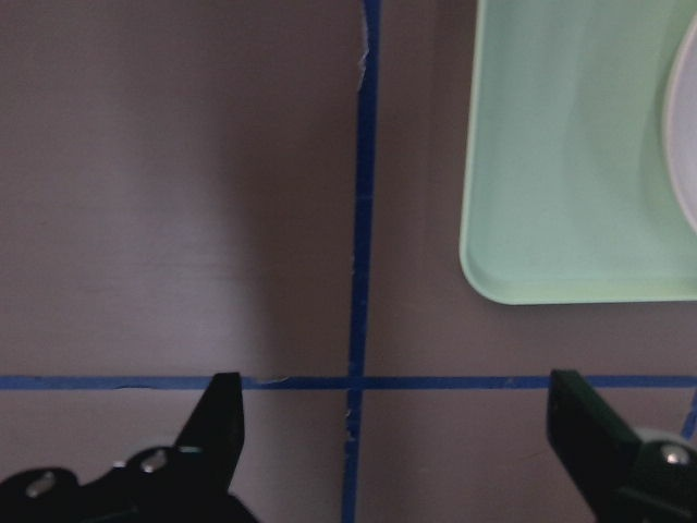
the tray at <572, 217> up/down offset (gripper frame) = up by 3.3 centimetres
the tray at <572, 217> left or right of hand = right
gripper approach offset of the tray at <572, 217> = 15.5 centimetres
